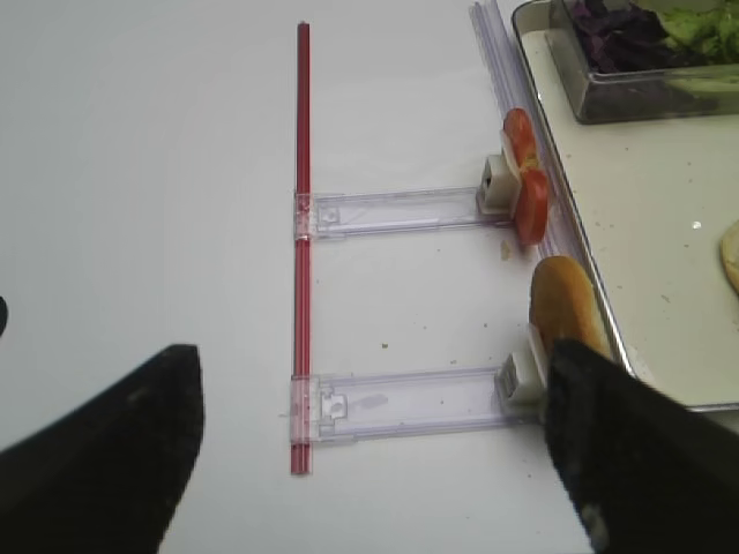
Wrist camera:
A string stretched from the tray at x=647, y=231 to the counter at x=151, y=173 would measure 33.5 centimeters.
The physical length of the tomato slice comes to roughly 5.1 centimeters.
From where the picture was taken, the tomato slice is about 33.1 centimeters away.
